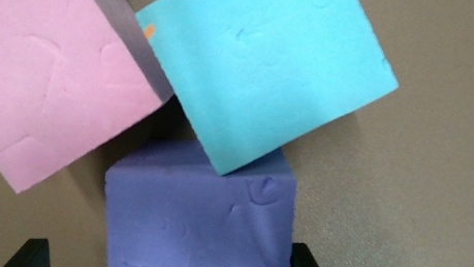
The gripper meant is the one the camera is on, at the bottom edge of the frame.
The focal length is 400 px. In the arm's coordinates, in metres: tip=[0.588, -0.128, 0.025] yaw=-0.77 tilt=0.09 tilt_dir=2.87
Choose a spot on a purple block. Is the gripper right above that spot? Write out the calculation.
Purple block: at (200, 256)
Spot straight below the gripper: (168, 262)
Error right in the picture ≈ 0.016 m
Error up in the picture ≈ 0.017 m
Picture right, in the arm's axes = (cos(yaw), sin(yaw)) = (cos(-0.77), sin(-0.77)) = (0.718, -0.696)
Picture up, in the arm's axes = (-sin(yaw), cos(yaw)) = (0.696, 0.718)
Move = error right × picture right + error up × picture up = 0.016 × (0.718, -0.696) + 0.017 × (0.696, 0.718) = (0.023, 0.001) m
New position = tip + move = (0.588, -0.128) + (0.023, 0.001) = (0.611, -0.127) m
Length of the move = √(0.023² + 0.001²) = 0.023 m
Lined up (within 0.02 m)? 0.023 ≥ 0.02, so no
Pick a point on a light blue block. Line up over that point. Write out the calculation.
Light blue block: at (264, 41)
Spot straight below the gripper: (168, 262)
Error right in the picture ≈ 0.037 m
Error up in the picture ≈ 0.087 m
Picture right, in the arm's axes = (cos(yaw), sin(yaw)) = (cos(-0.77), sin(-0.77)) = (0.718, -0.696)
Picture up, in the arm's axes = (-sin(yaw), cos(yaw)) = (0.696, 0.718)
Move = error right × picture right + error up × picture up = 0.037 × (0.718, -0.696) + 0.087 × (0.696, 0.718) = (0.087, 0.037) m
New position = tip + move = (0.588, -0.128) + (0.087, 0.037) = (0.675, -0.091) m
Length of the move = √(0.087² + 0.037²) = 0.095 m
Lined up before moving (within 0.02 m)? 0.095 ≥ 0.02, so no
